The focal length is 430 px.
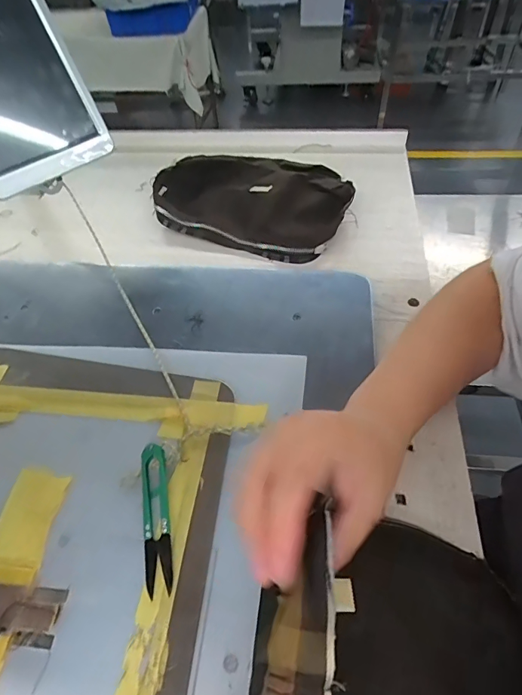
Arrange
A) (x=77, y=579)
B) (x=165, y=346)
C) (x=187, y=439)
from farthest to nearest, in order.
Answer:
(x=165, y=346)
(x=187, y=439)
(x=77, y=579)

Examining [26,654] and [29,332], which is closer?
[26,654]

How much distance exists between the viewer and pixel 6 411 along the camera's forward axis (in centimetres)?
38.8

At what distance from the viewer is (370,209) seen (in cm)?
58.9

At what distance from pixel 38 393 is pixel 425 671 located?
1.213 feet

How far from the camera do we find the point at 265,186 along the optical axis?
0.581 meters

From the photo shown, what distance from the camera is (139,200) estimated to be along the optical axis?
61.1cm

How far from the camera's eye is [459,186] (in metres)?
2.113

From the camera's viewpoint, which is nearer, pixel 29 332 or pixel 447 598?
pixel 447 598

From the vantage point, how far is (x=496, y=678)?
0.256 metres

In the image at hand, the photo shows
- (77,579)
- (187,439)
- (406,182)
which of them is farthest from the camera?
(406,182)

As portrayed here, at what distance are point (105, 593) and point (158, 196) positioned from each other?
1.481 ft

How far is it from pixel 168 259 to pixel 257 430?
27.5 centimetres

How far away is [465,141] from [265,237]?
2.417 m

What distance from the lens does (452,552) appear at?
0.302 metres

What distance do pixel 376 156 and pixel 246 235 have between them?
9.90 inches

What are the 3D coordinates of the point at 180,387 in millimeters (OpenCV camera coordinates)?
(-74, 37, 392)

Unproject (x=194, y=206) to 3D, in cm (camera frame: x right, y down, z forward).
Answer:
(-8.8, -18.7, 56.5)

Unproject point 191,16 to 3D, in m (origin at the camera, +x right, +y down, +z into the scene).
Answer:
(-0.336, -1.596, 2.047)

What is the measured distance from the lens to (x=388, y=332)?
0.430 meters

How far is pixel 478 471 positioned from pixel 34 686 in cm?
84.7

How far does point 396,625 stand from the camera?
0.882ft

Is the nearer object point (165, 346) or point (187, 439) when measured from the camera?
point (187, 439)
